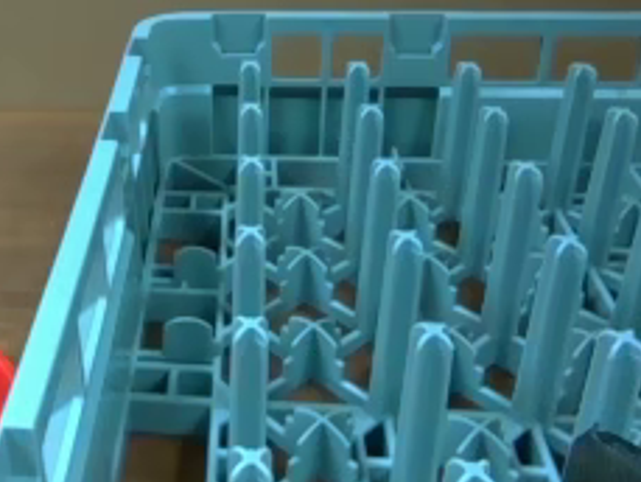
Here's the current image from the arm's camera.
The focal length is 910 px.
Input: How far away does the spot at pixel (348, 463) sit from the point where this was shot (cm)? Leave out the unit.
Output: 32.9
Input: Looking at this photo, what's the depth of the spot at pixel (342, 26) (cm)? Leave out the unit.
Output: 48.2
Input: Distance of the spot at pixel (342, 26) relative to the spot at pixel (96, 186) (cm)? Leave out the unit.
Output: 20.9
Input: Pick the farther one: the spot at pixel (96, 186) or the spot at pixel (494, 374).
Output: spot at pixel (494, 374)
